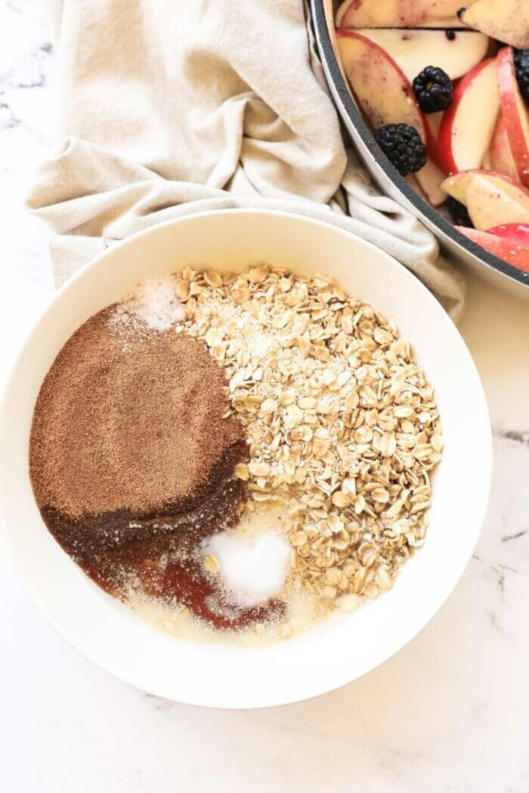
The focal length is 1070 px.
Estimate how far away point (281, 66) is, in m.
0.500
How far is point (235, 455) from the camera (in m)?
0.483
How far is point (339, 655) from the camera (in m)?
0.485
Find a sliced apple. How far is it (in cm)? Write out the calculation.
Location: (430, 48)
Endpoints: (362, 34), (484, 54)
Size in the image = sqrt((484 - 362)^2 + (54 - 34)^2) = 124 px
Physical size: about 6.1 cm
Distance from the camera = focal length * physical size / size in the image = 1070 * 6.1 / 124 = 52.6 cm
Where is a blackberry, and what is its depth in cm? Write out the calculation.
Location: (402, 146)
Endpoints: (384, 127), (420, 168)
Size in the image = sqrt((420 - 384)^2 + (168 - 127)^2) = 55 px
Physical size: about 2.6 cm
Distance from the camera = focal length * physical size / size in the image = 1070 * 2.6 / 55 = 50.6 cm
